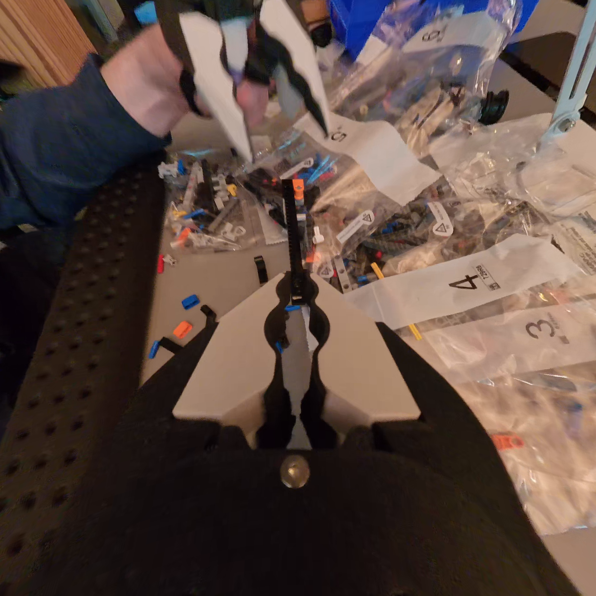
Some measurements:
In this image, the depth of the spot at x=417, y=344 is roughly 7.4 in.
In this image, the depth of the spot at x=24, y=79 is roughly 18.0 in.
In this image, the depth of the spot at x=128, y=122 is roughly 10.7 in.
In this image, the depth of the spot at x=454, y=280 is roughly 7.5 in.
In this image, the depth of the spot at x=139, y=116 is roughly 10.7 in.
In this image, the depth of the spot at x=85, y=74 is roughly 9.9 in.
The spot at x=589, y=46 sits 8.3 in from the camera.
